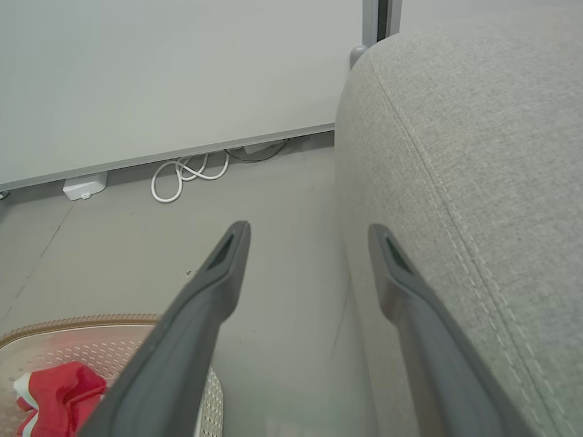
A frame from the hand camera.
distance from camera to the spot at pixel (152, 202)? The depth is 28.3 inches.
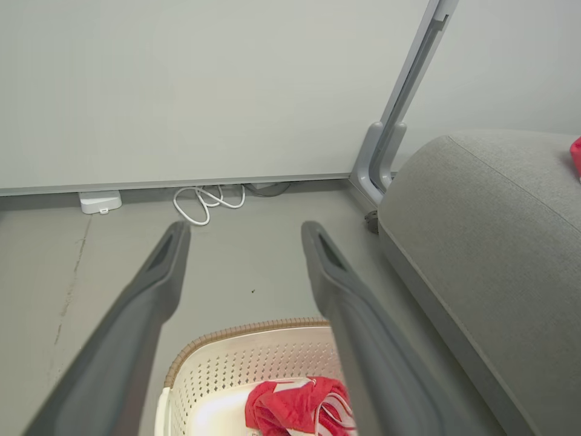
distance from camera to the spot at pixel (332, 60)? The depth is 25.4 inches.
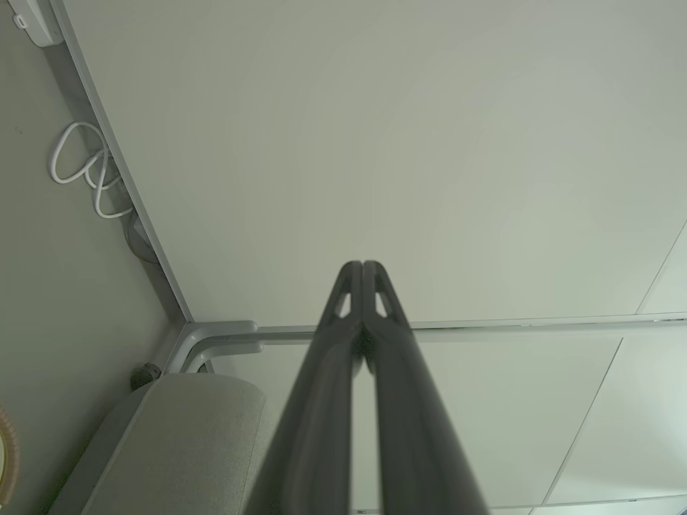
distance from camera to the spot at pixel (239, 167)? The depth is 26.9 inches.
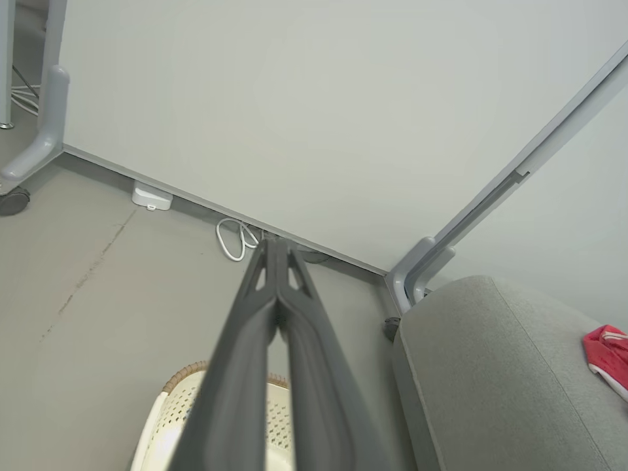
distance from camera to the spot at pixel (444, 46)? The depth is 23.7 inches.
